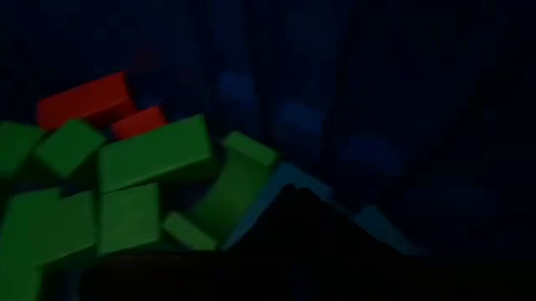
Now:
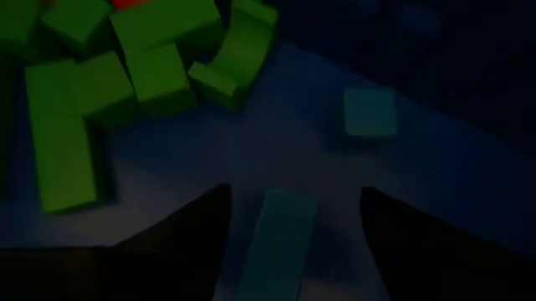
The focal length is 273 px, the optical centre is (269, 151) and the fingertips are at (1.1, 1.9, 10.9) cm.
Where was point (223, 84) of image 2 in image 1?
[201, 242]
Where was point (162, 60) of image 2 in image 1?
[136, 206]
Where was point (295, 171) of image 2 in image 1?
out of view
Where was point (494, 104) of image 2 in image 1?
out of view
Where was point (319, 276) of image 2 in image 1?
out of view
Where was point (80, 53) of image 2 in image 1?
[70, 182]
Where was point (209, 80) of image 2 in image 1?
[186, 236]
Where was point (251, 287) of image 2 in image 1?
out of view
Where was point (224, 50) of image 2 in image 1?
[213, 193]
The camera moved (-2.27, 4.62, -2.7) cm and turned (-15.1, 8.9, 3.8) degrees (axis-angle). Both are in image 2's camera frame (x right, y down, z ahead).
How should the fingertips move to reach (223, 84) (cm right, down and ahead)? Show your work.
Match in image 1: (201, 242)
Lens distortion: small
Without the rotation = (201, 242) rotated by (15.1, -8.9, -3.8) degrees = (163, 175)
Shift in y = 175 − 84 = 91 px
Pixels from centre = 175 − 151 = 24 px
Depth = (focal length × move down − pixels from centre × move ahead) / shift = (273 × 4.62 − 24 × (-2.7)) / 91 = (1261.26 − (-64.8)) / 91 = 1326.06 / 91 = 14.6 cm
Right of the camera = (x − centre x) × depth / focal length = (223 − 269) × 14.6 / 273 = -2.5 cm
Down from the camera = (y − centre y) × depth / focal length = (84 − 151) × 14.6 / 273 = -3.6 cm
From the fingertips = (right, down, depth) − fingertips = (-2.5, -3.6, 14.6) − (1.1, 1.9, 10.9) = (-3.6, -5.5, 3.7) cm
Between the fingers? no
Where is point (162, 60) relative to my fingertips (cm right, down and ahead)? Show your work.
Match in image 1: (136, 206)
Lens distortion: small
Without the rotation = (136, 206) rotated by (15.1, -8.9, -3.8) degrees = (85, 146)
Shift in y = 146 − 60 = 86 px
Pixels from centre = 146 − 151 = -5 px
Depth = (focal length × move down − pixels from centre × move ahead) / shift = (273 × 4.62 − (-5) × (-2.7)) / 86 = (1261.26 − 13.5) / 86 = 1247.76 / 86 = 14.5 cm
Right of the camera = (x − centre x) × depth / focal length = (162 − 269) × 14.5 / 273 = -5.7 cm
Down from the camera = (y − centre y) × depth / focal length = (60 − 151) × 14.5 / 273 = -4.8 cm
From the fingertips = (right, down, depth) − fingertips = (-5.7, -4.8, 14.5) − (1.1, 1.9, 10.9) = (-6.8, -6.7, 3.6) cm
Between the fingers? no
